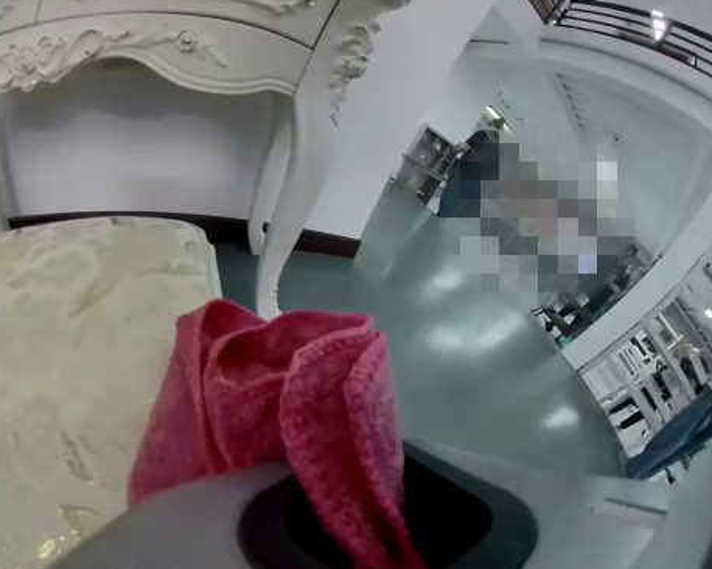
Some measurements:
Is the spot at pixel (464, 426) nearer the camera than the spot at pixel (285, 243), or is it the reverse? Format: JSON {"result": "spot at pixel (285, 243)"}
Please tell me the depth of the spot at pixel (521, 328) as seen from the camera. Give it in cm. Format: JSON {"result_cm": 162.3}
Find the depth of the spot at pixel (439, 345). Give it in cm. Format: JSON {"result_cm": 98.8}
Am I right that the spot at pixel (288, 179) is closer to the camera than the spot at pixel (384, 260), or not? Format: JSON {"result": true}
